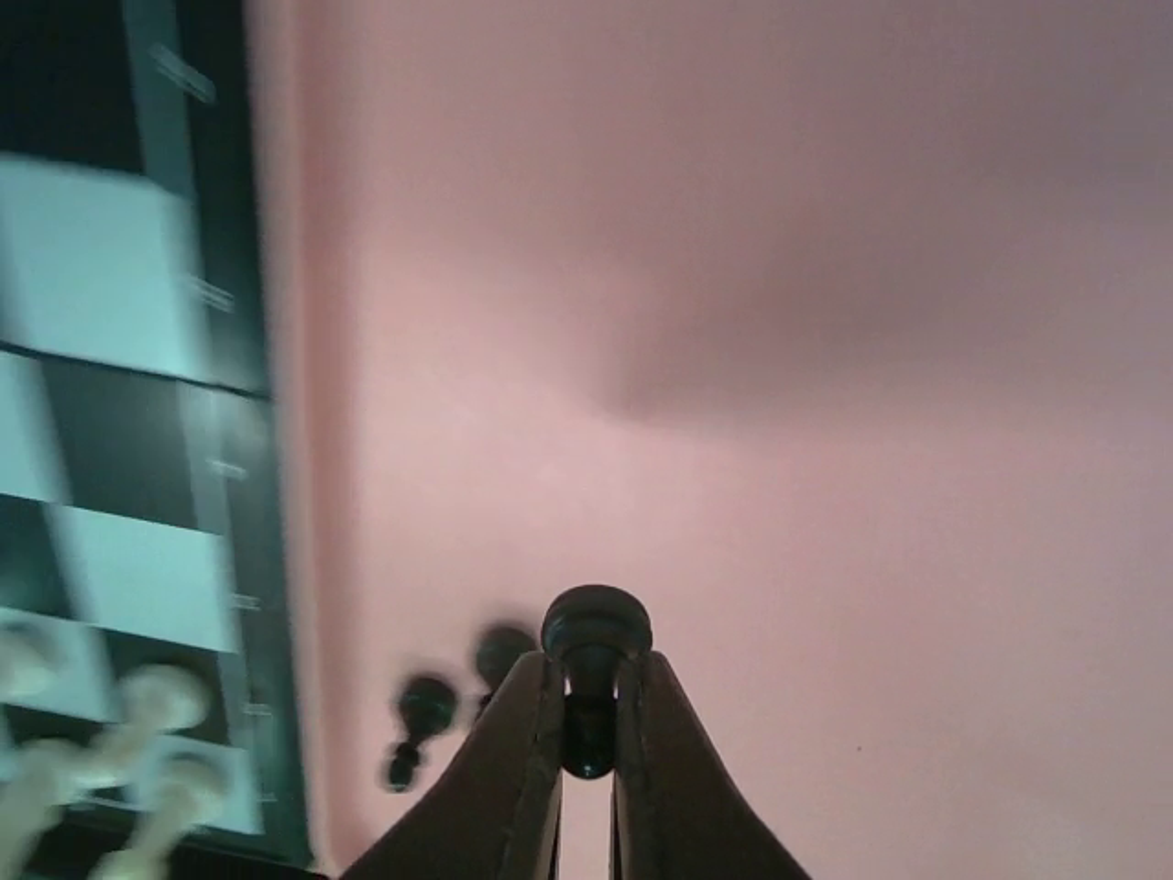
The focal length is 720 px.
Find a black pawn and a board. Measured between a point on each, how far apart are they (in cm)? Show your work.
Black pawn: pixel (426, 706), depth: about 16.5 cm
Board: pixel (140, 494), depth: about 13.5 cm
Gap across the image: about 7.0 cm
Depth gap = 16.5 - 13.5 = 3.0 cm
Distance = sqrt(gap across the image^2 + depth gap^2) = sqrt(7.0^2 + 3.0^2) = 7.6 cm
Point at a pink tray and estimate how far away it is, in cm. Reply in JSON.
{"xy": [756, 312], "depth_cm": 11.8}
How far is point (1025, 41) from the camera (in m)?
0.096
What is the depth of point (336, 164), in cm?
11.1
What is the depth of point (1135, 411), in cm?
11.7
